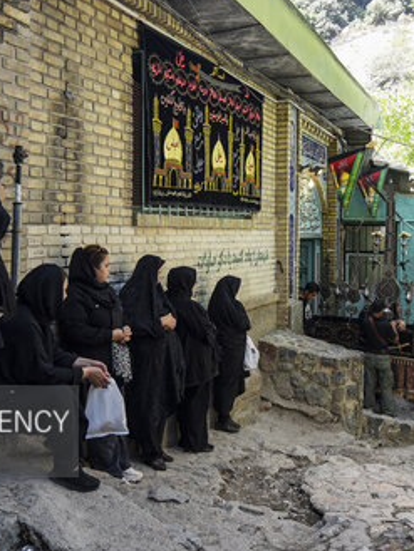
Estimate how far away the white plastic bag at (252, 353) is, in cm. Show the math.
Opposite edges: (249, 335), (246, 371)
Physical size ≈ 36.1 cm
Size in pixels = sqrt((249 - 246)^2 + (371 - 335)^2) = 36 px
Focal length ≈ 620 px
Depth = focal length * physical size / size in pixels = 620 * 36.1 / 36 = 621.7 cm
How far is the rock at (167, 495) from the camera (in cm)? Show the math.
Opposite edges: (147, 494), (188, 496)
Physical size ≈ 26.7 cm
Size in pixels = sqrt((188 - 147)^2 + (496 - 494)^2) = 41 px
Depth = focal length * physical size / size in pixels = 620 * 26.7 / 41 = 403.8 cm
